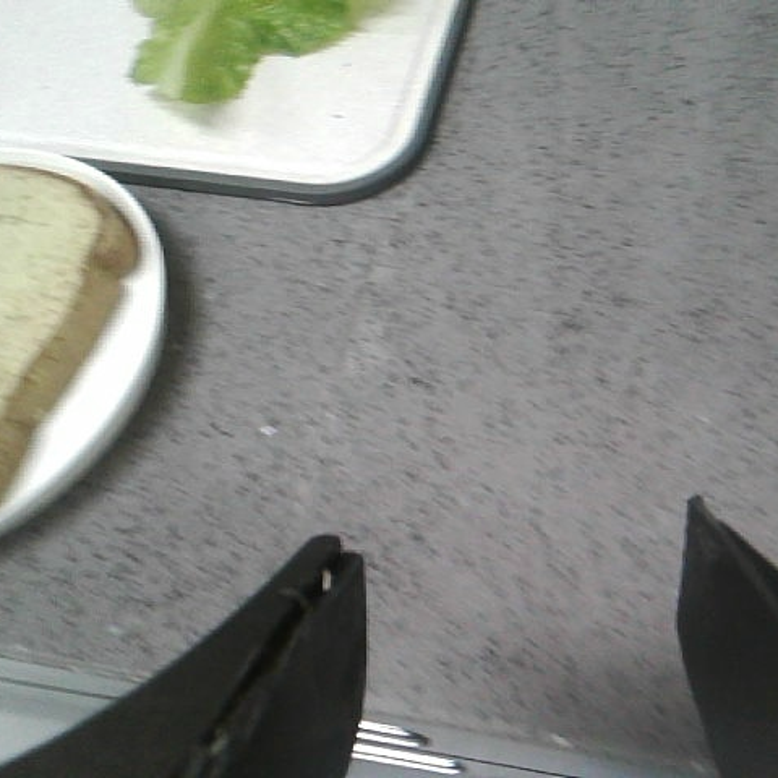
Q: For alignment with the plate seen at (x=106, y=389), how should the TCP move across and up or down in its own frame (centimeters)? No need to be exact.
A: 15 centimeters left; 4 centimeters down
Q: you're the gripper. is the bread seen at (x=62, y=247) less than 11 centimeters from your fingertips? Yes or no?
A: No
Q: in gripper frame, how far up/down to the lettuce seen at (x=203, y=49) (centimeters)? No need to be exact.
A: 8 centimeters up
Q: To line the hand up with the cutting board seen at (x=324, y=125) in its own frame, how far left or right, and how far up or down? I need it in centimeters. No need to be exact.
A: 8 centimeters left; 5 centimeters up
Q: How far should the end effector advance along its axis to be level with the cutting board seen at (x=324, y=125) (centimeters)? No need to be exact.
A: 28 centimeters
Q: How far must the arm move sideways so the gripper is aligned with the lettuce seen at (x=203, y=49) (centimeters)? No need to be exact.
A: 14 centimeters left
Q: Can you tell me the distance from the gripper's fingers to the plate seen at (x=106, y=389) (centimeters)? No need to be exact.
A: 23 centimeters
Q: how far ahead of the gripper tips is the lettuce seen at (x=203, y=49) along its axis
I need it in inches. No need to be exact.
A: 11 inches
